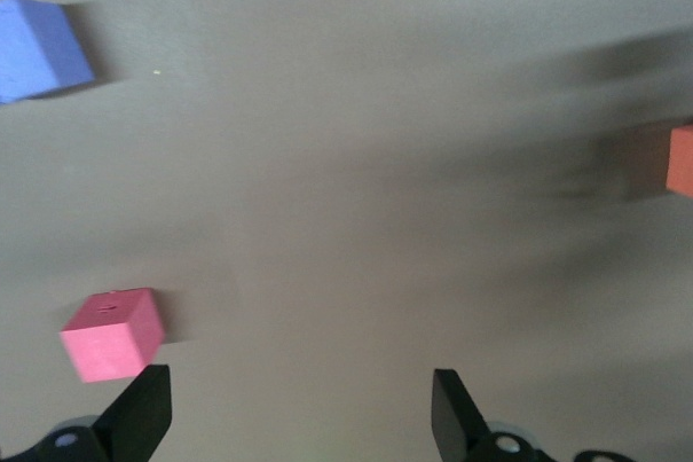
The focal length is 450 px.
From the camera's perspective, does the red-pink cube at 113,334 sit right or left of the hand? left
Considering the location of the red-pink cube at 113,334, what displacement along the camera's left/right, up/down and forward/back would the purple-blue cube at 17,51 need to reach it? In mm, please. right: 21 millimeters, down: 216 millimeters and forward: 93 millimeters
